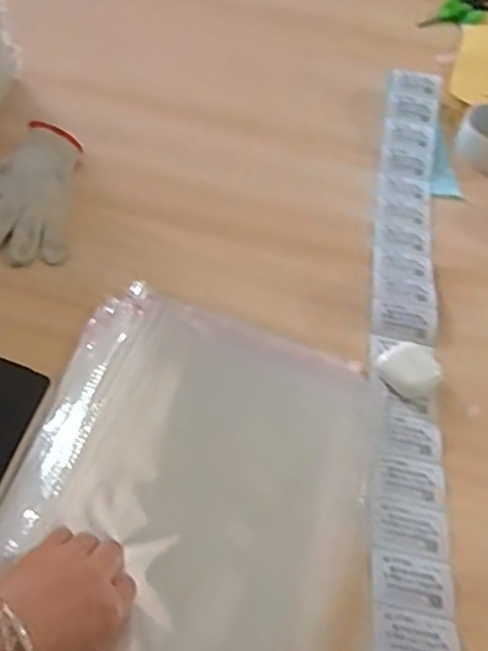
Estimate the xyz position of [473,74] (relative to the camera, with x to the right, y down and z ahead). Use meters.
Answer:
(0.279, -0.320, 0.955)

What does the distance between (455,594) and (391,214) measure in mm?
392

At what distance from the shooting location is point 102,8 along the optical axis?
1003mm

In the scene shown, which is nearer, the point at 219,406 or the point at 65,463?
the point at 65,463

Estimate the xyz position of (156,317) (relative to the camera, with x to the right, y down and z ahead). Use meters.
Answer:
(-0.084, -0.008, 0.658)

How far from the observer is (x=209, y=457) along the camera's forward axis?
1.973ft

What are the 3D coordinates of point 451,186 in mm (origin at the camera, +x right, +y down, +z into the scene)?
(223, -158, 850)

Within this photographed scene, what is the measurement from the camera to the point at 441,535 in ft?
1.945

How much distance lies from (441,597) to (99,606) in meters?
0.259

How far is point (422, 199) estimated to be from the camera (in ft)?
2.717

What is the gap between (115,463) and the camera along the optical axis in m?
0.574

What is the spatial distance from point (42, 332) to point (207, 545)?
0.232m

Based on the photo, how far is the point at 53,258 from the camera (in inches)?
27.02

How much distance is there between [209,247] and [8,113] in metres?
0.291

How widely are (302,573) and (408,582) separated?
0.075m

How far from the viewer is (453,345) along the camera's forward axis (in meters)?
0.710

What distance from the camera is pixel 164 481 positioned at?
22.87 inches

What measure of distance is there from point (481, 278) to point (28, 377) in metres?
0.461

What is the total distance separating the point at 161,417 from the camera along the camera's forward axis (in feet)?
1.992
